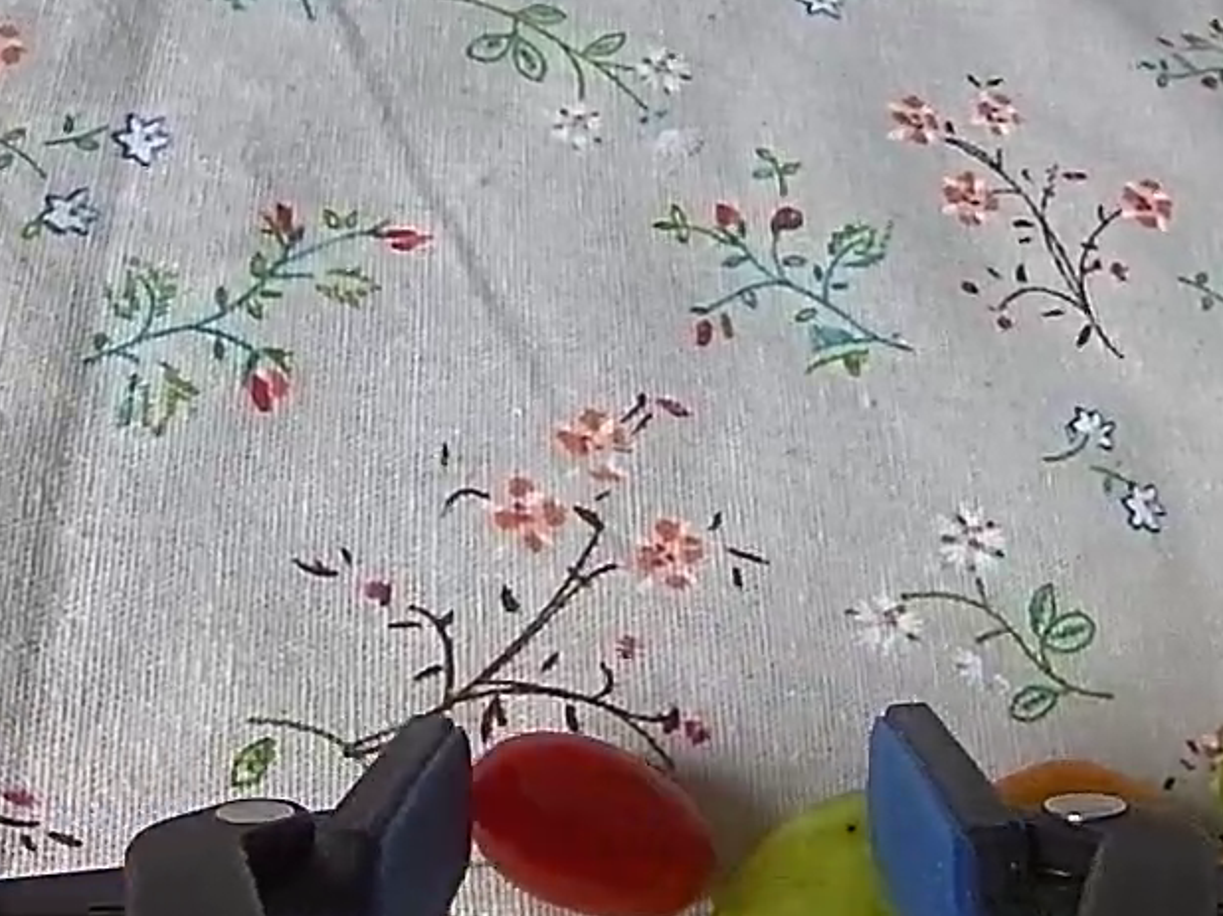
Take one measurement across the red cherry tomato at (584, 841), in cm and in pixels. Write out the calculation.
Actual size ≈ 2.0 cm
Edges: (560, 906), (619, 751)
Size in the image = √((619 − 560)² + (906 − 751)²) = 166 px
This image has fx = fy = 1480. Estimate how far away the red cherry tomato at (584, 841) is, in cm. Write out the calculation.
Depth = focal length × actual size ÷ size in the image = 1480 × 2.0 ÷ 166 = 17.8 cm
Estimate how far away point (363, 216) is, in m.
0.22
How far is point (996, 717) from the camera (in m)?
0.20
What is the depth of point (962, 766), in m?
0.13
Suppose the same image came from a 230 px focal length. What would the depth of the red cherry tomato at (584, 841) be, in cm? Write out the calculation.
Depth = focal length × actual size ÷ size in the image = 230 × 2.0 ÷ 166 = 2.8 cm
